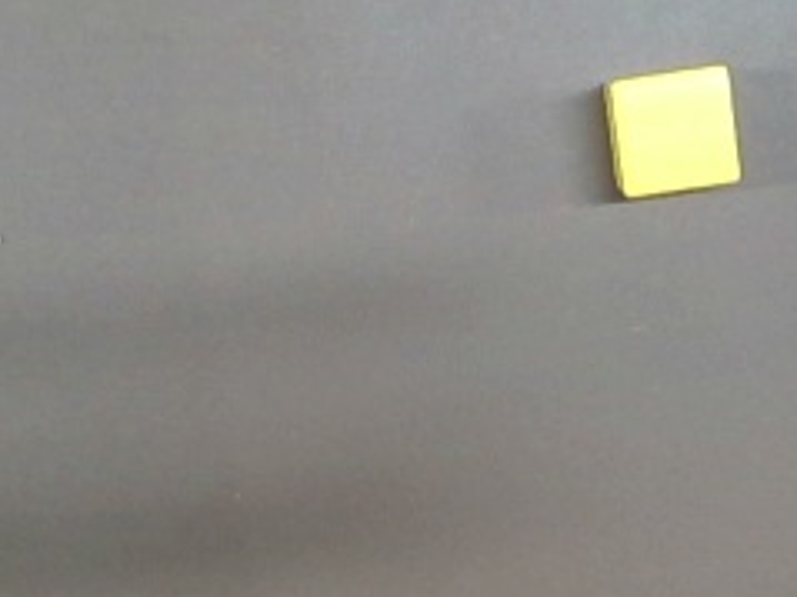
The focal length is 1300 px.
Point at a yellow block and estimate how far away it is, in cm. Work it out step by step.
Location: (671, 121)
Endpoints: (611, 141), (736, 123)
Span in the image = sqrt((736 - 611)^2 + (141 - 123)^2) = 126 px
Physical span: about 5.3 cm
Distance from the camera = focal length * physical span / span in the image = 1300 * 5.3 / 126 = 54.7 cm
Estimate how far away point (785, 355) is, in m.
0.613
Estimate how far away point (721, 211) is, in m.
0.599
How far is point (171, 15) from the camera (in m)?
0.580
